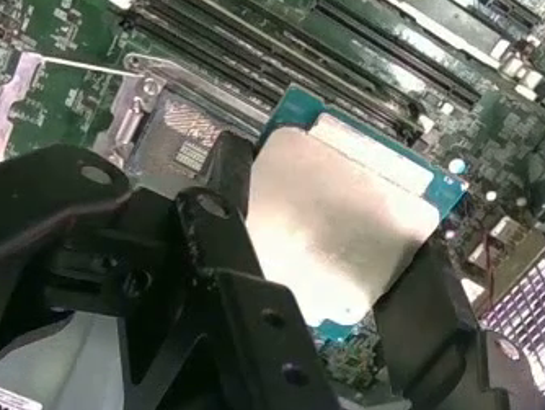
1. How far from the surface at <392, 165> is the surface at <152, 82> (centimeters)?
19.7
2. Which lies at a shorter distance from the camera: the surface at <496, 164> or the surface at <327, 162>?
surface at <327, 162>
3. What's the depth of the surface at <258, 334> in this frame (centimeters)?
8.1
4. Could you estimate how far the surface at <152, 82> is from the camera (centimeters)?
30.9
